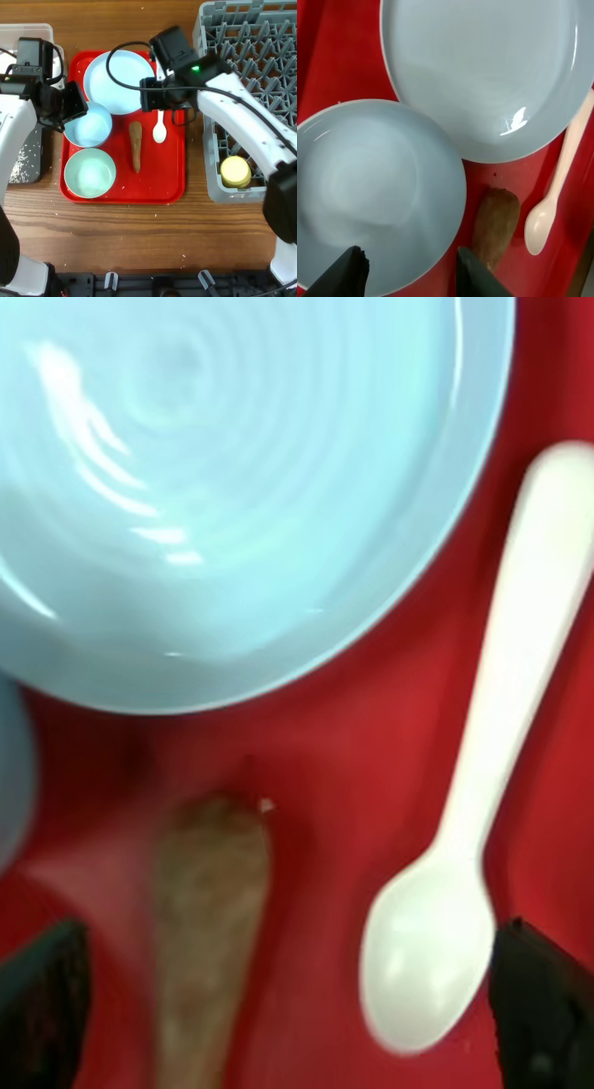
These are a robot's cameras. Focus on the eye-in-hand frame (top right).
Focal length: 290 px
Checking alignment with the pale-blue bowl at (349, 194): does the arm go left or right?
Left.
